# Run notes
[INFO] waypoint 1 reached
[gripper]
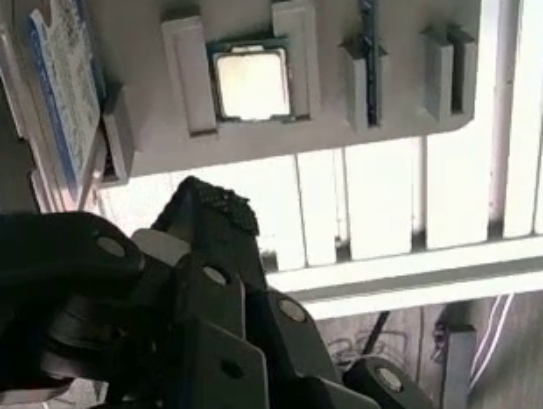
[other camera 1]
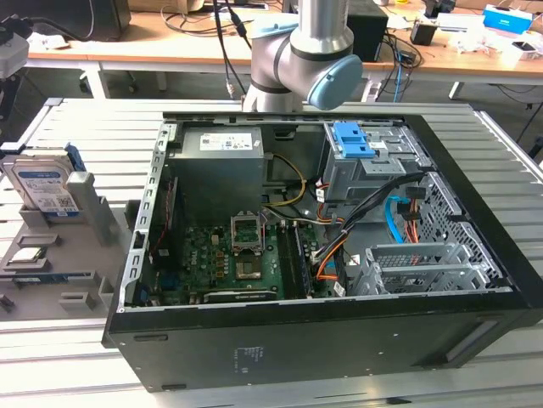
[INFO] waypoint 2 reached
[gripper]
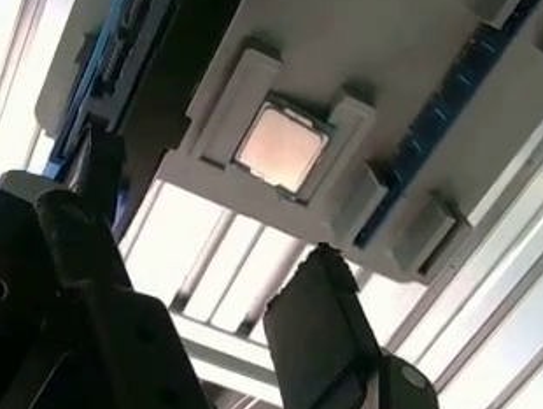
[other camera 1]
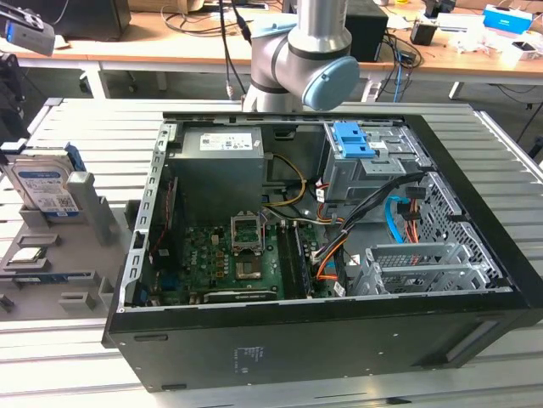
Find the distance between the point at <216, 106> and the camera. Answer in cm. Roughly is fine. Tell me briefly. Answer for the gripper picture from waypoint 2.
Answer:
Roughly 30 centimetres from the viewpoint.
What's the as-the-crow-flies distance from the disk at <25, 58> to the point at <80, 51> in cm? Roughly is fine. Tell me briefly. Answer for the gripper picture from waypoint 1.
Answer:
They're about 8 centimetres apart.
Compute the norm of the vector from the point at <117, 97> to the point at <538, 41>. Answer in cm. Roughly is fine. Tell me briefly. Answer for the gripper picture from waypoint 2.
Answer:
Estimated: 22 centimetres.
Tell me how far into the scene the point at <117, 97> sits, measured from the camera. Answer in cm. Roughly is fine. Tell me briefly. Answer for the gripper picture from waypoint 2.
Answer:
Somewhere near 16 centimetres.
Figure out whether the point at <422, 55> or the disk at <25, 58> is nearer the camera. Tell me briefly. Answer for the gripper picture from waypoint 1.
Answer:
The disk at <25, 58>, I think.
